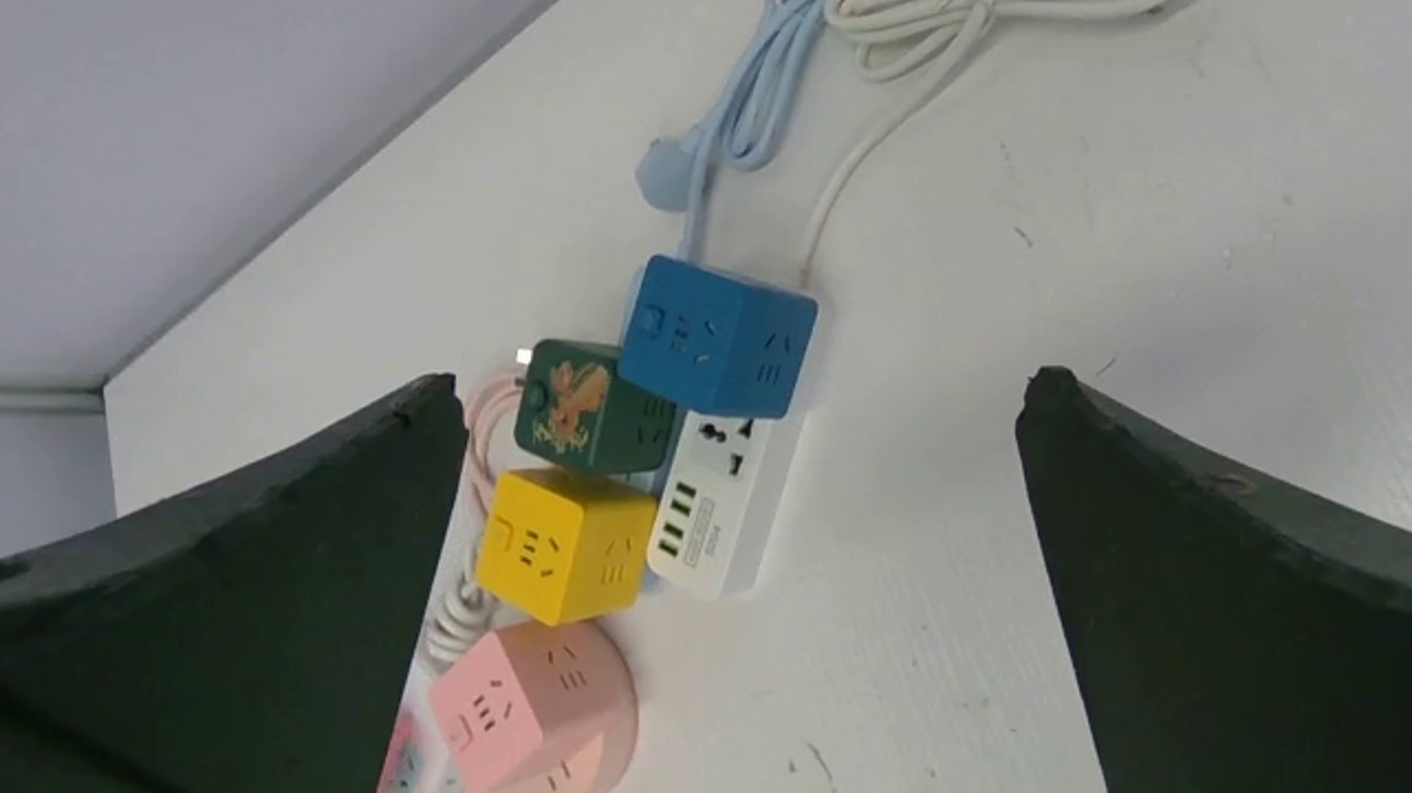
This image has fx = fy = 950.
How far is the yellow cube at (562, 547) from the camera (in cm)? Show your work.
Actual size ≈ 7.9 cm
Opposite edges: (486, 533), (641, 563)
Apparent size = √((641 - 486)² + (563 - 533)²) = 158 px
Distance from the camera = focal length × actual size / apparent size = 950 × 7.9 / 158 = 47.5 cm
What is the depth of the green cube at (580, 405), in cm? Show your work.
Actual size ≈ 7.8 cm
Opposite edges: (522, 392), (675, 427)
Apparent size = √((675 - 522)² + (427 - 392)²) = 157 px
Distance from the camera = focal length × actual size / apparent size = 950 × 7.8 / 157 = 47.2 cm
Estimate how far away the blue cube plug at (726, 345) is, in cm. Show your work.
Actual size ≈ 8.0 cm
Opposite edges: (630, 319), (798, 366)
Apparent size = √((798 - 630)² + (366 - 319)²) = 174 px
Distance from the camera = focal length × actual size / apparent size = 950 × 8.0 / 174 = 43.7 cm
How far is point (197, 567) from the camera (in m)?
0.08
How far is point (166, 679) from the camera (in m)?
0.07
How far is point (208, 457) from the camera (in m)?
0.77
